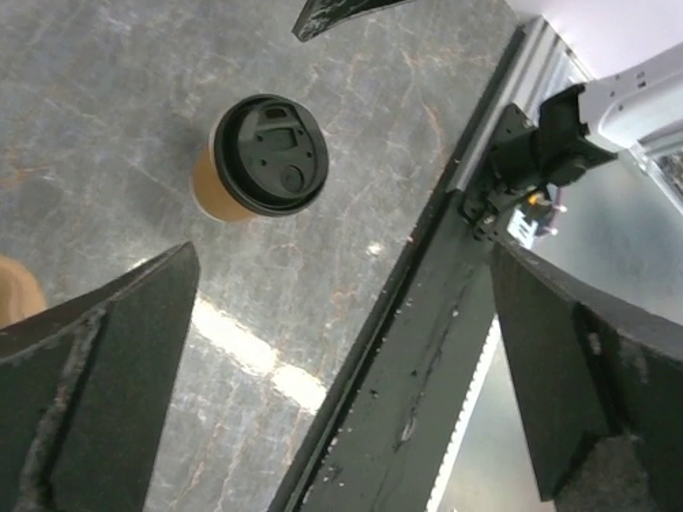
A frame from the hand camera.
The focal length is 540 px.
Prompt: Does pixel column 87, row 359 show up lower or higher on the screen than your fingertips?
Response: lower

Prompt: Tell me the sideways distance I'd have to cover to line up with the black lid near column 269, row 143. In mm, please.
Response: left by 52 mm

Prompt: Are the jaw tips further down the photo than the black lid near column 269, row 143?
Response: yes

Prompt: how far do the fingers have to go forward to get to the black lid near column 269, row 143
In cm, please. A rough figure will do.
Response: approx. 17 cm

